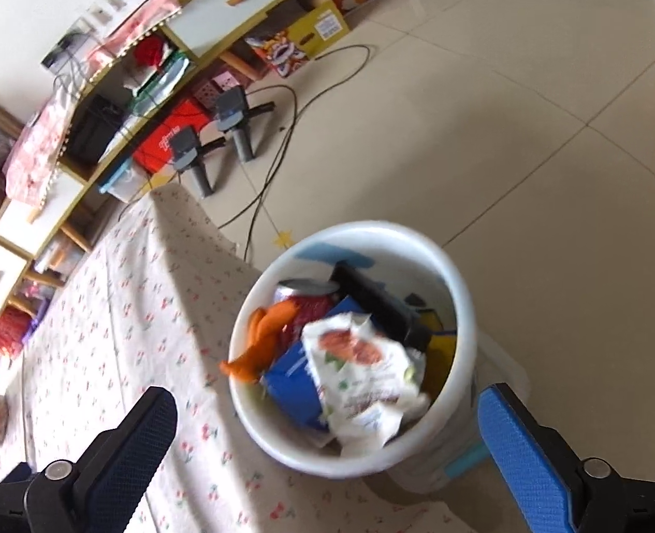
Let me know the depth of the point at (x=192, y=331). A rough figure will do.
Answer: 0.33m
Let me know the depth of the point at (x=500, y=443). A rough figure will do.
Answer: 0.09m
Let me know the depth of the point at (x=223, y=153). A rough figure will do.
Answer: 1.06m
